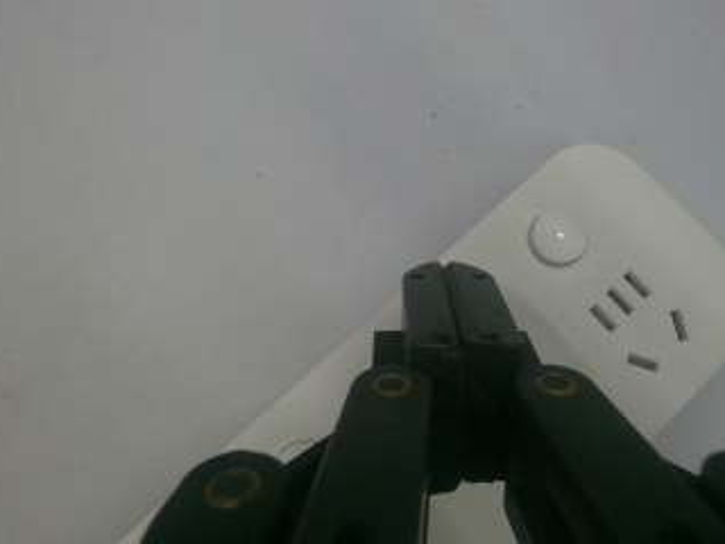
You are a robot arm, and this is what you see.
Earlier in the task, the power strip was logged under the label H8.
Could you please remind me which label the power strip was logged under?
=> The power strip was logged under the label H8.
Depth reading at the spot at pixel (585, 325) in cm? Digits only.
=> 12.2
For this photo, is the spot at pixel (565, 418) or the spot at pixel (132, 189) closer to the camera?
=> spot at pixel (565, 418)
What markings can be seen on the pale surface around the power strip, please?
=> A few small dark specks
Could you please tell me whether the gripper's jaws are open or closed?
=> They are closed.
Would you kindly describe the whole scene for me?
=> A dark gripper reaches in from the bottom of the view, over a white power strip lying diagonally on a pale surface. The strip has a round button and a group of socket slots near its upper end.
